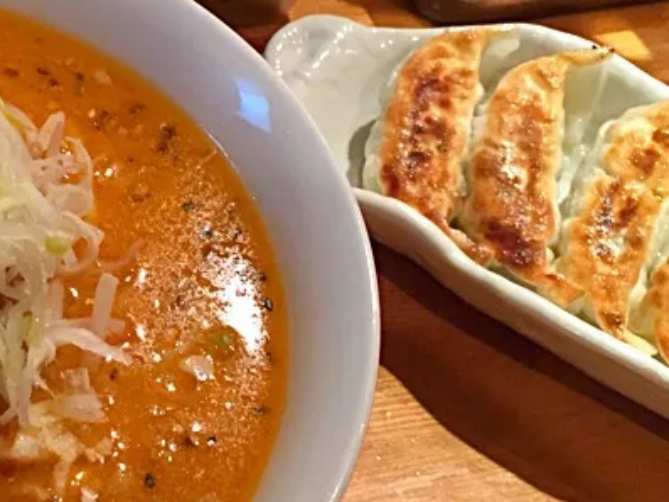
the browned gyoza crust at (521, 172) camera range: 17.1 inches
